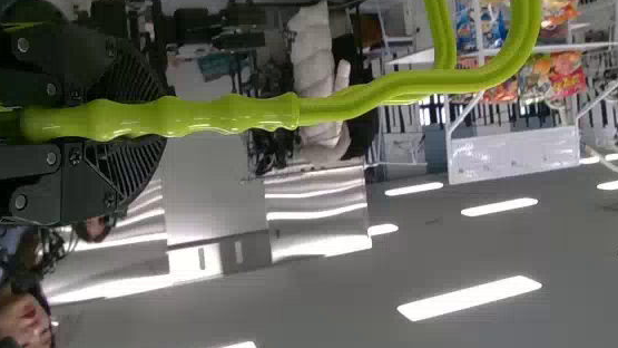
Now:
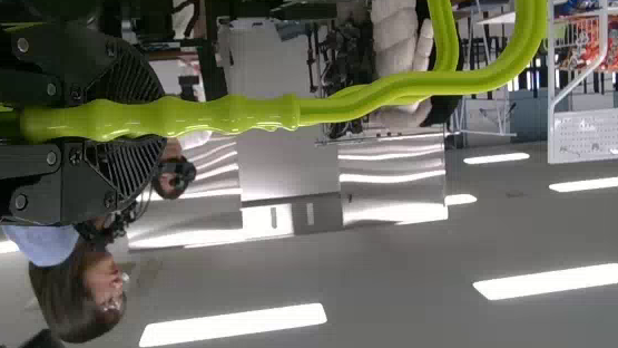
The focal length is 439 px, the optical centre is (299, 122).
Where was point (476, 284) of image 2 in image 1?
[400, 308]
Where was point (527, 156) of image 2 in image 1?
[441, 185]
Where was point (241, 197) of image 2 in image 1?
[167, 242]
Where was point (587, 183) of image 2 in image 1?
[493, 206]
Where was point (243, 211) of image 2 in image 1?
[170, 254]
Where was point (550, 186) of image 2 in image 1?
[462, 212]
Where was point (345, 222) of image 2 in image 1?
[274, 258]
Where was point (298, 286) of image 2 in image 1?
[230, 327]
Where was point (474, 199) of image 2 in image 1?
[396, 228]
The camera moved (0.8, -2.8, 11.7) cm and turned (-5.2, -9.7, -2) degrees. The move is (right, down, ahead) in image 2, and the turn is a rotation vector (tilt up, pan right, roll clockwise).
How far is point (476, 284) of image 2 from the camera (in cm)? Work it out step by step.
Same point in image 1: (400, 308)
Lens distortion: small
Without the rotation = (400, 308) rotated by (5.2, 9.7, 2) degrees = (471, 276)
Disparity in y = 276 - 284 = -8 px, too small to triangulate
Estimated depth ≈ 329.3 cm
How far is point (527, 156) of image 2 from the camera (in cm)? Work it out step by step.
Same point in image 1: (441, 185)
Lens distortion: small
Without the rotation = (441, 185) rotated by (5.2, 9.7, 2) degrees = (525, 154)
Disparity in x = 525 - 527 = -2 px, too small to triangulate
Estimated depth ≈ 769.6 cm
